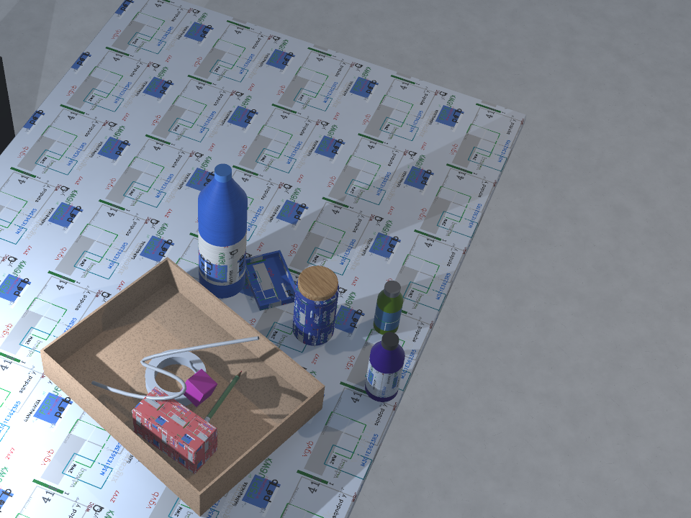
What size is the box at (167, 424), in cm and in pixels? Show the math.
Real size ≈ 15.2 cm
Edge pixels: (138, 404), (211, 455)
Size in pixels = √((211 − 138)² + (455 − 404)²) = 89 px
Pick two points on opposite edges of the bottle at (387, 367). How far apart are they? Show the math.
Real size ≈ 5.9 cm
Edge pixels: (369, 364), (402, 370)
Size in pixels = √((402 − 369)² + (370 − 364)²) = 34 px
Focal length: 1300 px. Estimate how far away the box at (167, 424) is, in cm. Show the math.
Depth = focal length × real size ÷ size in pixels = 1300 × 15.2 ÷ 89 = 222.0 cm
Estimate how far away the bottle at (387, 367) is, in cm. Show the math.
Depth = focal length × real size ÷ size in pixels = 1300 × 5.9 ÷ 34 = 225.6 cm
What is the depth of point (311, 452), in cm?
226.9
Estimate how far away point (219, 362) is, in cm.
236.8
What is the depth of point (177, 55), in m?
2.866
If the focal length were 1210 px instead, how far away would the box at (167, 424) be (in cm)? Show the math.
Depth = focal length × real size ÷ size in pixels = 1210 × 15.2 ÷ 89 = 206.7 cm
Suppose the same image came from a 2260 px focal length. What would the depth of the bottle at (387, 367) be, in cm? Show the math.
Depth = focal length × real size ÷ size in pixels = 2260 × 5.9 ÷ 34 = 392.2 cm
